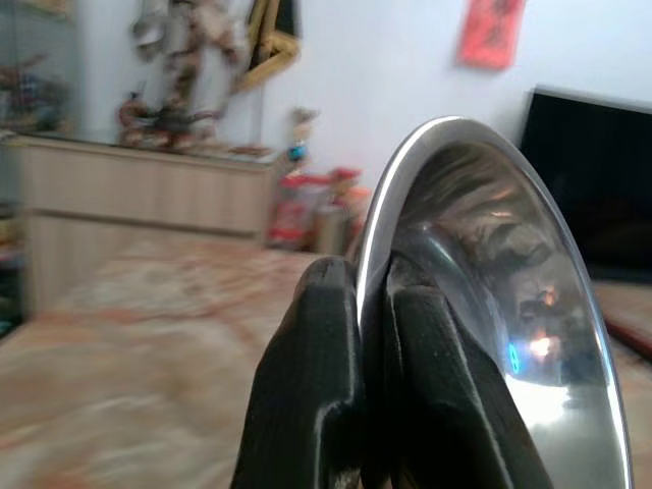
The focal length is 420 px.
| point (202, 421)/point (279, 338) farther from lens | point (202, 421) |
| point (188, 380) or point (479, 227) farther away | point (188, 380) |
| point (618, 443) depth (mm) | 181 |
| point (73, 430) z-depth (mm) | 348 |
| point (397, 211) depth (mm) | 94 |
